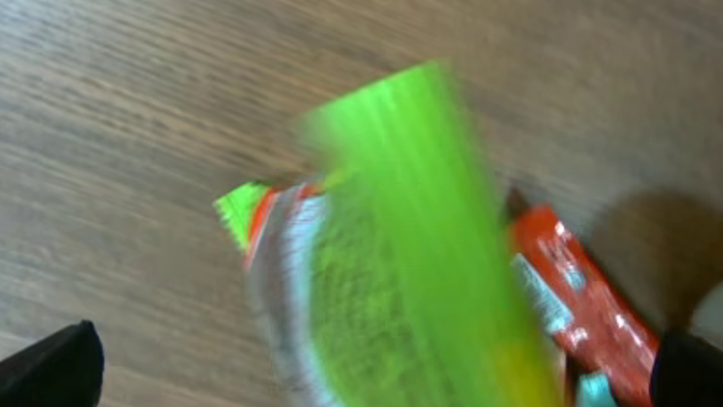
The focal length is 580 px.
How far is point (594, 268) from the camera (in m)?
0.203
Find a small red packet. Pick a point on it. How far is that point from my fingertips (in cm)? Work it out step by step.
Where the fingertips would meet: at (374, 356), depth ≈ 9.5 cm
Small red packet: at (591, 322), depth ≈ 20.6 cm
Ahead = object depth − fingertip depth = 20.6 − 9.5 = 11.1 cm
Right of the fingertips ≈ 7.8 cm
Down from the fingertips ≈ 2.9 cm
Straight-line distance = √(ahead² + right² + down²) = √(11.1² + 7.8² + 2.9²) = 13.9 cm
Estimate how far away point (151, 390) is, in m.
0.209
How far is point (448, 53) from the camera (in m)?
0.206
